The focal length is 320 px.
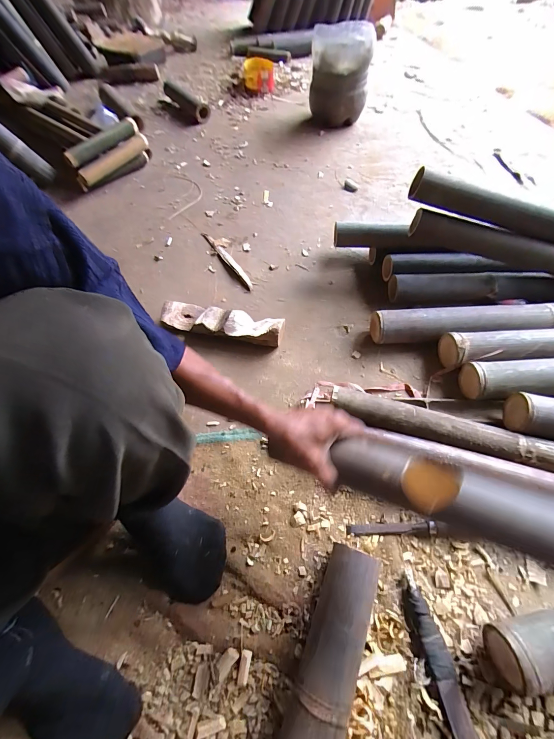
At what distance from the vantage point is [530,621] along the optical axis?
43.5 centimetres

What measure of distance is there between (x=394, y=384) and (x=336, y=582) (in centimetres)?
40.7

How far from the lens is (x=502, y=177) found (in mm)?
1128

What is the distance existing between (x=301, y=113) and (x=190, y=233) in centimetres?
88.2

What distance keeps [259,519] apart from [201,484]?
12.7 cm

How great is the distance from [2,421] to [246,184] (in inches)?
47.19

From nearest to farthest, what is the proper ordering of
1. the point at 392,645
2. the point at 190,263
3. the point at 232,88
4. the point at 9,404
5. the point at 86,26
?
the point at 9,404, the point at 392,645, the point at 190,263, the point at 232,88, the point at 86,26

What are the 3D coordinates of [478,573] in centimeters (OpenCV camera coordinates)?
(32.7, 33.2, 51.2)

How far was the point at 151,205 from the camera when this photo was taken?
1.06 meters

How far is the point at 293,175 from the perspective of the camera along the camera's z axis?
114.4 centimetres

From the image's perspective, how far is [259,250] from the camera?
95.3 cm

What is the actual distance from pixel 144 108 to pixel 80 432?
1.80 metres

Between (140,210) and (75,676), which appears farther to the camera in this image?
(140,210)

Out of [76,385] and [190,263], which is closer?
[76,385]

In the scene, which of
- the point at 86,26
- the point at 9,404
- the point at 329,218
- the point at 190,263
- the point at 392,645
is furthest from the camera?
the point at 86,26

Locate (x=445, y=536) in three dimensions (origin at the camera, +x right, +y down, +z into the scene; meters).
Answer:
(0.288, 0.286, 0.539)

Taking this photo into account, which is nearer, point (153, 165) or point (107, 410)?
point (107, 410)

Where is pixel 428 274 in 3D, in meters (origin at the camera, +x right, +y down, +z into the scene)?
(0.381, -0.240, 0.793)

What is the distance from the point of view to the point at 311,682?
39.5 centimetres

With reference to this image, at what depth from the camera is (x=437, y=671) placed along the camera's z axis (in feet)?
1.43

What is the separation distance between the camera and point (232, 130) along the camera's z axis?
1.31 metres

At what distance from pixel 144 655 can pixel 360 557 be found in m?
0.35

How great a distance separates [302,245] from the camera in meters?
0.95
